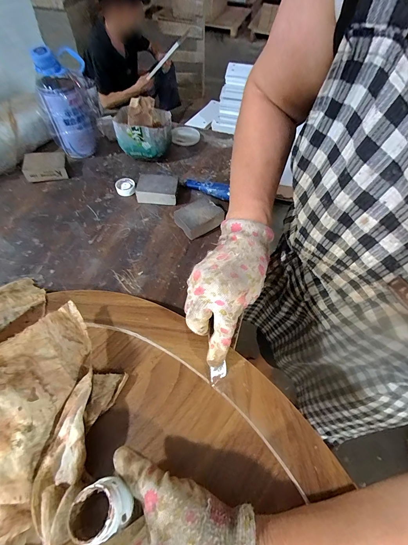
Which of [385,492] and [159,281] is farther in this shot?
[159,281]

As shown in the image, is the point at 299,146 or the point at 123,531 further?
the point at 299,146

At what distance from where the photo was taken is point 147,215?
0.438 metres

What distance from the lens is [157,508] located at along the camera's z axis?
175 millimetres

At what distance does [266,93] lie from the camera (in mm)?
308

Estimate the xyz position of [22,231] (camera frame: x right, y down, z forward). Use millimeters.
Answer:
(-286, -64, 406)

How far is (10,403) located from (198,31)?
2255 mm

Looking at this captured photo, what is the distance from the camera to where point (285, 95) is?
11.45 inches

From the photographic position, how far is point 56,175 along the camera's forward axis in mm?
472

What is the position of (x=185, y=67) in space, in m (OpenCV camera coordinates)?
(-0.124, -1.391, 1.750)

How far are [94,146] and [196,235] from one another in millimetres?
299

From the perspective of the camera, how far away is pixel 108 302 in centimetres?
31.5

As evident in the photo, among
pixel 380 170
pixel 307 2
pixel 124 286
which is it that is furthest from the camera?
pixel 124 286

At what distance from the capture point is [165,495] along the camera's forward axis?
177mm

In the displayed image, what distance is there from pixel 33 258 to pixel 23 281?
0.046 metres

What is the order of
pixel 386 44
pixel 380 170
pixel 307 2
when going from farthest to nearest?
pixel 307 2 > pixel 380 170 > pixel 386 44

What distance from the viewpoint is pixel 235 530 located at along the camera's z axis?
0.173 metres

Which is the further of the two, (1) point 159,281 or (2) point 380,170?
(1) point 159,281

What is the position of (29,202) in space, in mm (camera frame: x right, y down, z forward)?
(-297, -118, 437)

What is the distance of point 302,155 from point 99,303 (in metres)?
0.276

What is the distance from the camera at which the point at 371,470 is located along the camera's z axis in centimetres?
90.8

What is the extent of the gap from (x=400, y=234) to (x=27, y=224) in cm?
48.6

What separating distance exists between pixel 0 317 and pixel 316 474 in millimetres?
347
